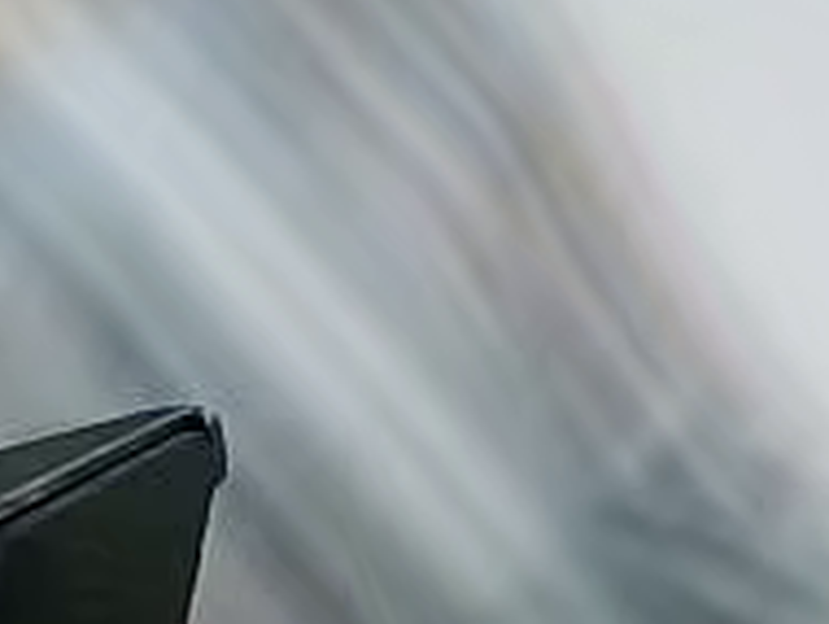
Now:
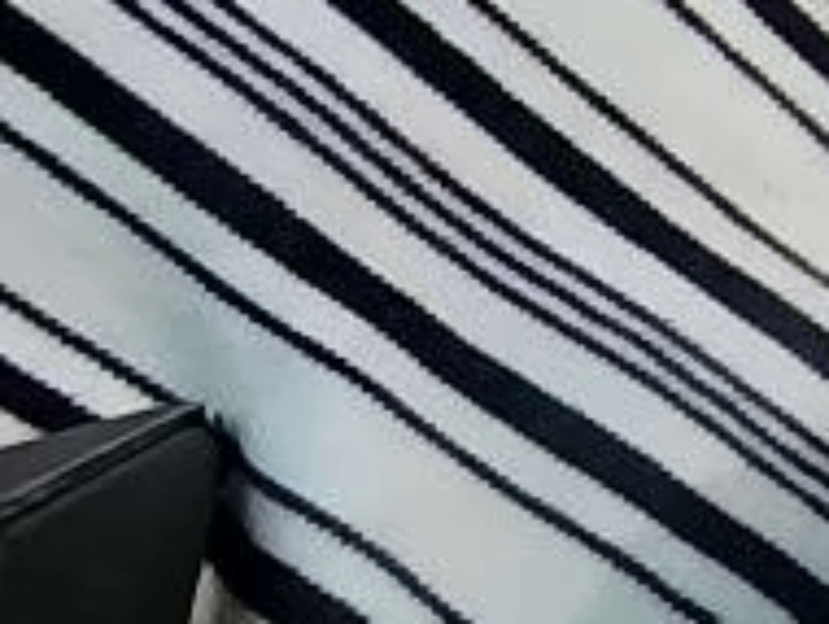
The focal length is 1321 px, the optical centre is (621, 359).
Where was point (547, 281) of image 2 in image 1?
moved
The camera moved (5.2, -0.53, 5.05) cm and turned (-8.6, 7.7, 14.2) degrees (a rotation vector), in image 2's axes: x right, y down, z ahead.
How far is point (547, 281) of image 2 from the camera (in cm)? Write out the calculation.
In image 1: it moved, so can't triangulate
Estimated depth: about 11.9 cm
